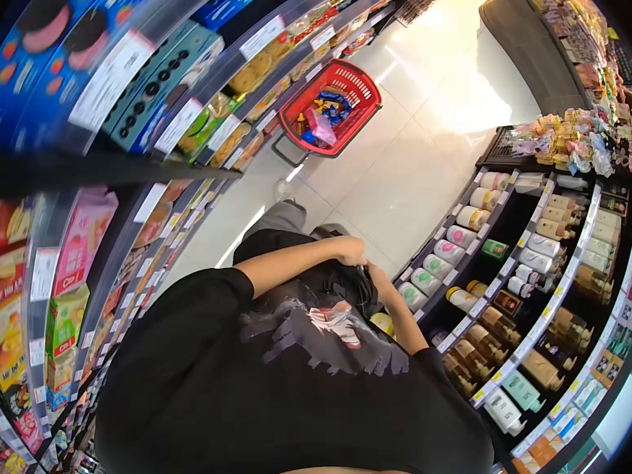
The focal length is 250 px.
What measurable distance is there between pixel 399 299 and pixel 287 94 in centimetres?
78.5

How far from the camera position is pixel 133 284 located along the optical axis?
2.273 feet

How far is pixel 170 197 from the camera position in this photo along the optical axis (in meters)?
0.57

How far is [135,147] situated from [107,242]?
0.28 m

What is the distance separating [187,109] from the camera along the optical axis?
1.041 ft

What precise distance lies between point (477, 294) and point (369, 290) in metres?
0.93

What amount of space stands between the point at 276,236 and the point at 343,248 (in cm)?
16.8

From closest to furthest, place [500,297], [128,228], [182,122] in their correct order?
1. [182,122]
2. [128,228]
3. [500,297]

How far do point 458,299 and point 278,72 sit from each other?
1.18 meters

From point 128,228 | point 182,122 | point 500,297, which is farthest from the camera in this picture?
point 500,297

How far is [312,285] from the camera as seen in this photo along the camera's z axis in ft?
1.53

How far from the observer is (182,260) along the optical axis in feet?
4.49

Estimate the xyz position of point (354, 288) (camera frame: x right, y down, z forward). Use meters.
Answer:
(0.080, 0.106, 0.513)

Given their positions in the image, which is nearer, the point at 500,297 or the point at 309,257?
the point at 309,257

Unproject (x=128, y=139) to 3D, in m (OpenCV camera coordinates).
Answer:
(-0.256, -0.138, 0.257)

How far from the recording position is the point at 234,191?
1.41 meters

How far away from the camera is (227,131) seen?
1.834 feet

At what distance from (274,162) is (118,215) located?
1154mm

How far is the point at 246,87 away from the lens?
1.641 ft

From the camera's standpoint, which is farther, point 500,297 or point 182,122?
point 500,297

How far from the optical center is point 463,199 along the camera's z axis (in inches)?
56.18

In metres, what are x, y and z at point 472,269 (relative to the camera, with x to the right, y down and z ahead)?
(0.821, 0.164, 1.119)
